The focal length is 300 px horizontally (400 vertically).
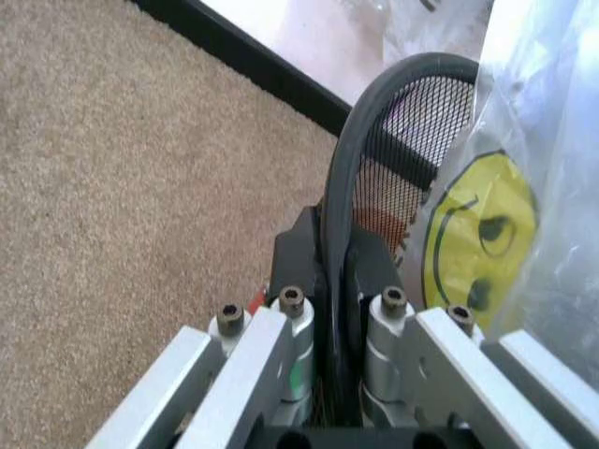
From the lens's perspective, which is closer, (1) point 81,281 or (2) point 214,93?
(1) point 81,281

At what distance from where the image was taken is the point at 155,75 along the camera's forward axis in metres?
0.381

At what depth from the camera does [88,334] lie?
282 millimetres

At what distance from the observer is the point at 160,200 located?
34.6 centimetres

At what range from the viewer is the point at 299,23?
38.2 cm

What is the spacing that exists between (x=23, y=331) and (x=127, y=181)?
0.138m

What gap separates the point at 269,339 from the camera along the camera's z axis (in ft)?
0.242

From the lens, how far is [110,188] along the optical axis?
324mm

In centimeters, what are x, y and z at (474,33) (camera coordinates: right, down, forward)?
(18.7, -15.4, 31.5)

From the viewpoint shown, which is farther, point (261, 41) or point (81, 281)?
point (261, 41)

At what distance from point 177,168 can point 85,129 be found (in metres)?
0.097

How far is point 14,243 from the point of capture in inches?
10.77

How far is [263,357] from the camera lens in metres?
0.069

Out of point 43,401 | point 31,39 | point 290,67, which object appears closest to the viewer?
point 43,401

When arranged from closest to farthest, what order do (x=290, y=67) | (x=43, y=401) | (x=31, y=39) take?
1. (x=43, y=401)
2. (x=31, y=39)
3. (x=290, y=67)

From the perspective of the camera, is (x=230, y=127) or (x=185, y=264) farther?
(x=230, y=127)

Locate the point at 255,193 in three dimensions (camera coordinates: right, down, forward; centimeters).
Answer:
(-5.4, -3.6, 40.8)

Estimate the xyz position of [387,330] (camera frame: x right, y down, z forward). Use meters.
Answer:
(0.026, 0.021, 0.085)

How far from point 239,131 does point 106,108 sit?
15.7 cm

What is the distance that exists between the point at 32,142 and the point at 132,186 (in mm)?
94

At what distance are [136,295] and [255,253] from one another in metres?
0.139

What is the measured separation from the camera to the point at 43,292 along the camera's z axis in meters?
0.274

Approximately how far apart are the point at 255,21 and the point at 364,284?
371 mm
